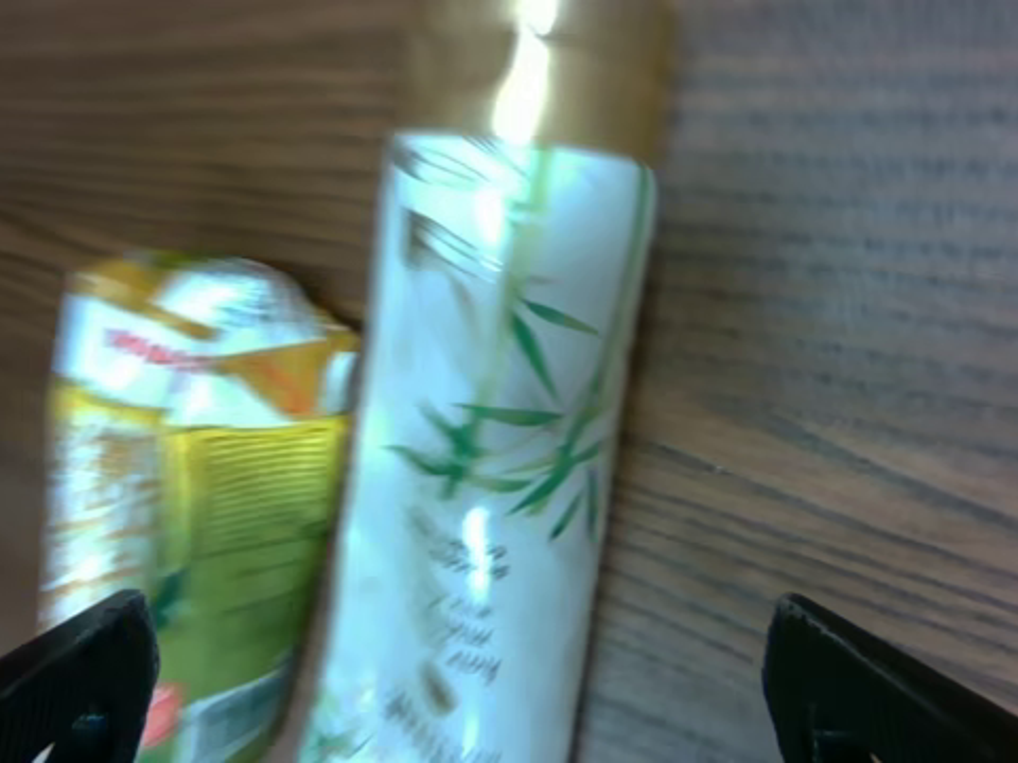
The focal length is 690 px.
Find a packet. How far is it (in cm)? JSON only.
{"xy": [204, 363], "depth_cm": 14.5}
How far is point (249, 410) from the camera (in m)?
0.152
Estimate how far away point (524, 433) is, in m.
0.125
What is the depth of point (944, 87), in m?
0.127
